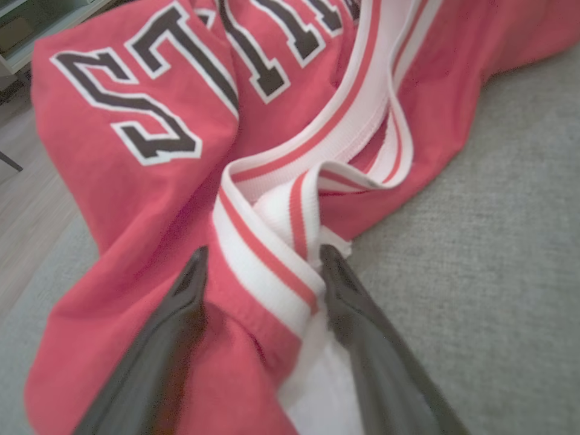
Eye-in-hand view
Say the depth of the spot at x=7, y=267.
Answer: 67.8 cm
The spot at x=557, y=329 is how far from the spot at x=573, y=196?
Answer: 4.6 cm
Find the depth of the spot at x=415, y=245.
Answer: 10.1 cm
What is the Euclidean distance between the spot at x=7, y=267 and the spot at x=315, y=53?
Answer: 94.0 cm
